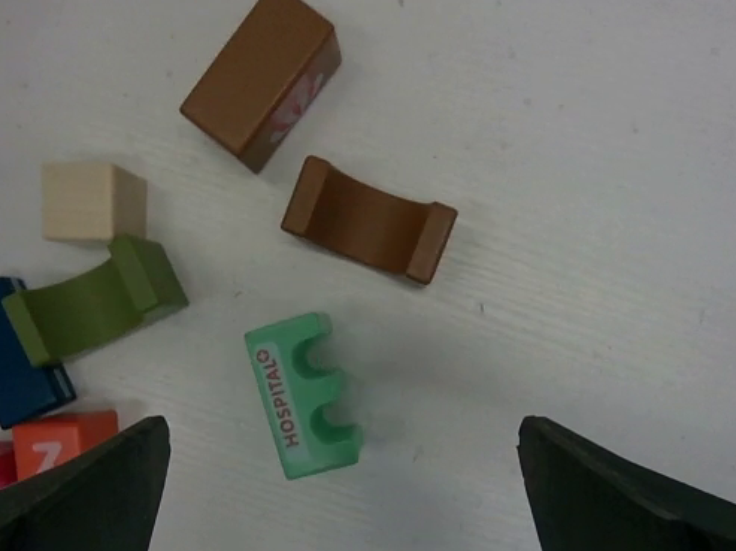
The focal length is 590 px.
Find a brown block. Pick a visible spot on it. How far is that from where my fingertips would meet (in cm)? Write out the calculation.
Where the fingertips would meet: pixel (346, 417), depth ≈ 14.9 cm
Brown block: pixel (260, 75), depth ≈ 21.3 cm
Forward = object depth − fingertip depth = 21.3 − 14.9 = 6.4 cm
Right of the fingertips ≈ -3.2 cm
Down from the fingertips ≈ -11.7 cm
Total distance = √(forward² + right² + down²) = √(6.4² + (-3.2)² + (-11.7)²) = 13.7 cm
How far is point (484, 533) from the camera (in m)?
0.243
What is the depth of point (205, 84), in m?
0.215
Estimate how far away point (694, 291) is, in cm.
22.8
